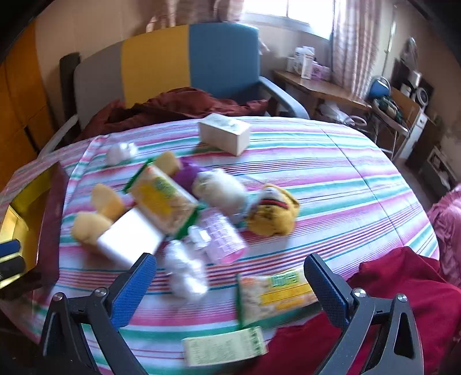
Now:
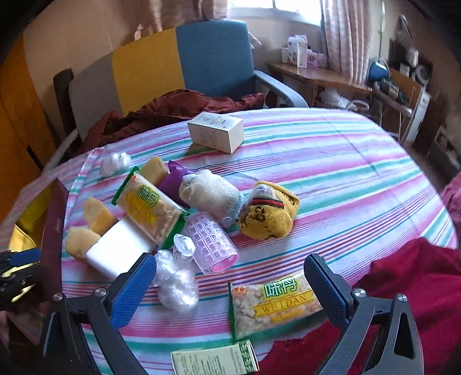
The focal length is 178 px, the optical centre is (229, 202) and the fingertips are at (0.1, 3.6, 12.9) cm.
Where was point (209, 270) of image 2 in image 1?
[219, 261]
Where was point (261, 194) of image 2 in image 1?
[269, 195]
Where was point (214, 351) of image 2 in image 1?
[226, 335]
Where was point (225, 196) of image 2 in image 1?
[237, 195]
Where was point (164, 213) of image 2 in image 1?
[178, 206]
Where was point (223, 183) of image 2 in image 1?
[235, 182]
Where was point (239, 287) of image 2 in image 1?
[247, 277]
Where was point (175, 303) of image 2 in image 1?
[186, 291]
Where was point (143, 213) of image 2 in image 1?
[158, 204]
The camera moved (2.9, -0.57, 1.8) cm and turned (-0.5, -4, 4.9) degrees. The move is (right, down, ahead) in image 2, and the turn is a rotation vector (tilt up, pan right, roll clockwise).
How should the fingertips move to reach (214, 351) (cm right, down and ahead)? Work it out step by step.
In image 1: (226, 335)
Lens distortion: too large to triangulate
Depth by eye ≈ 11.0 cm
Right of the camera ≈ -1.2 cm
Down from the camera ≈ 12.5 cm
Offset = (right, down, depth) - fingertips = (-1.2, 12.5, 11.0) - (0.1, 3.6, 12.9) = (-1.3, 8.9, -1.9) cm
Would the fingertips close on that exact spot? no
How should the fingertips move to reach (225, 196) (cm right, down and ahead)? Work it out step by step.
In image 1: (237, 195)
Lens distortion: small
Corrected for the turn = (237, 195) rotated by (0.5, 4, -4.9) degrees = (249, 192)
Disparity in x = 249 - 225 = 24 px
Pixels from centre = 249 - 229 = 20 px
Depth = (focal length · move right - pixels from centre · move ahead) / disparity = (178 · 2.9 - 20 · 1.8) / 24 = (516.2 - 36) / 24 = 480.2 / 24 = 20.0 cm
Right of the camera = (x - centre x) · depth / focal length = (225 - 229) · 20.0 / 178 = -0.4 cm
Down from the camera = (y - centre y) · depth / focal length = (196 - 202) · 20.0 / 178 = -0.7 cm
Offset = (right, down, depth) - fingertips = (-0.4, -0.7, 20.0) - (0.1, 3.6, 12.9) = (-0.5, -4.3, 7.1) cm
Would the fingertips close on that exact spot? no
